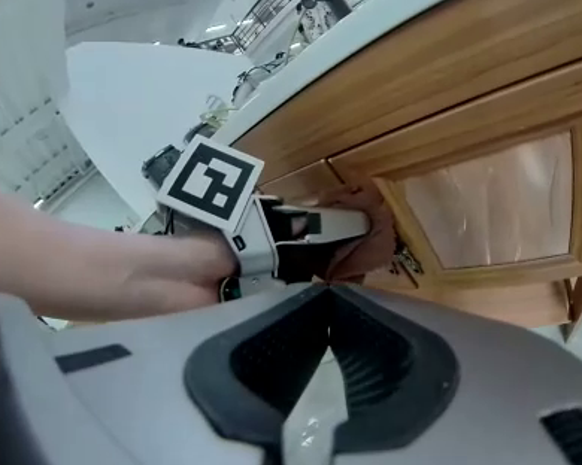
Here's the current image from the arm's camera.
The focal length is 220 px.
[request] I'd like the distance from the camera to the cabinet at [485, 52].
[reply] about 7.9 cm
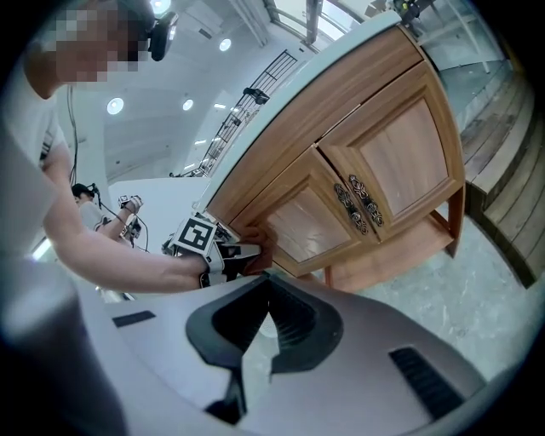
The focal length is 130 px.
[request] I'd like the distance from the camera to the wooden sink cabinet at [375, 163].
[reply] about 18.0 cm
